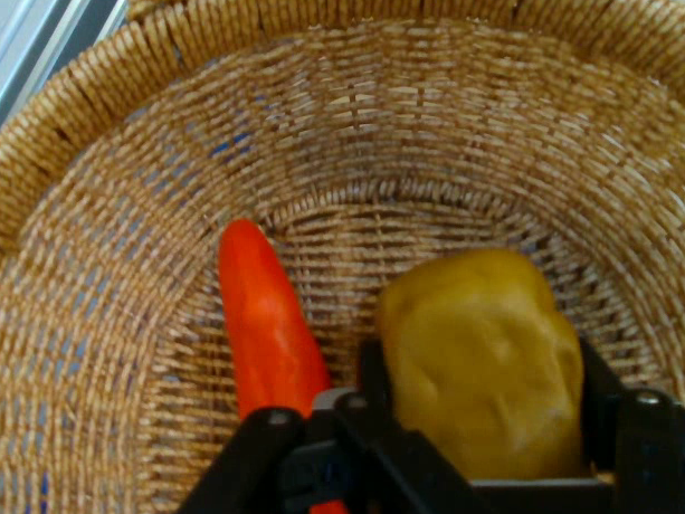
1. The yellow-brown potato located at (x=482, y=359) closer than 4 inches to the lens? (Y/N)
N
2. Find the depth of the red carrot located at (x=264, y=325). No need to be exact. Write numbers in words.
eight inches
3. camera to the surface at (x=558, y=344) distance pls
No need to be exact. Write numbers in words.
six inches
